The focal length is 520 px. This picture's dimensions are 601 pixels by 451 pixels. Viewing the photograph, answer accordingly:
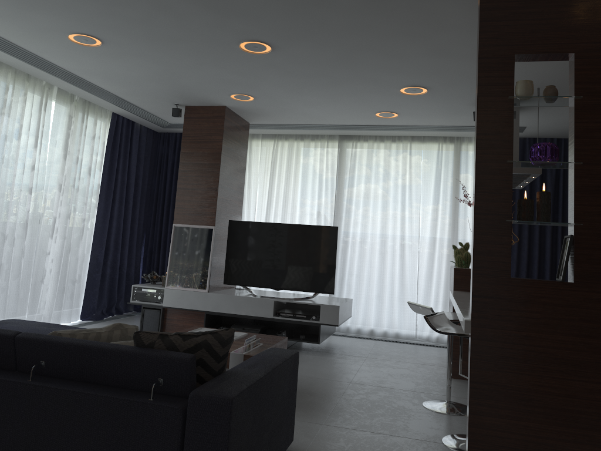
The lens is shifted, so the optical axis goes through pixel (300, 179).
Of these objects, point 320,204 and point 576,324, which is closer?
point 576,324

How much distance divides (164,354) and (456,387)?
120 inches

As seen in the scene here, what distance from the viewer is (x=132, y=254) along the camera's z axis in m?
7.03

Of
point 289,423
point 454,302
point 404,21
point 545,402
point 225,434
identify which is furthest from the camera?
point 454,302

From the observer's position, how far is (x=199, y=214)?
18.7 ft

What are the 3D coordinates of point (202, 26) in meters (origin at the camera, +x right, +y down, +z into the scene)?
(-0.69, -1.08, 3.68)

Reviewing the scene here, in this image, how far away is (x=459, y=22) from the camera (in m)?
3.34

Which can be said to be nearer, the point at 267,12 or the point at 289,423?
the point at 289,423

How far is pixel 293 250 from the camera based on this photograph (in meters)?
5.52

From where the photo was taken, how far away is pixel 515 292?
97.5 inches

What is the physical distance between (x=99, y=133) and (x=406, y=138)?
3829mm

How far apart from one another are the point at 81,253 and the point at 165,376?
4564mm

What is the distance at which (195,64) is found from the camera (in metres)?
4.49

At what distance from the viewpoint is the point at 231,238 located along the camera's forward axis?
5.71 metres

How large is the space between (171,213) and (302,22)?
4.49 m

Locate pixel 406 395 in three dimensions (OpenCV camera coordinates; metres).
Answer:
(0.80, 1.63, 3.91)

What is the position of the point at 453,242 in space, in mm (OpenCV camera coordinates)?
(1877, 773, 6364)

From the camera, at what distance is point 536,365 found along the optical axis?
2.41 metres

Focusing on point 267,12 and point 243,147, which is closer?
point 267,12

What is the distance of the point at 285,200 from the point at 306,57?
3125 mm

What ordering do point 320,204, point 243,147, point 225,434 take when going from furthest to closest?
point 320,204, point 243,147, point 225,434

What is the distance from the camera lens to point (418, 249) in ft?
21.3

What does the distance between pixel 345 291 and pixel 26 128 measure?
4.13 meters
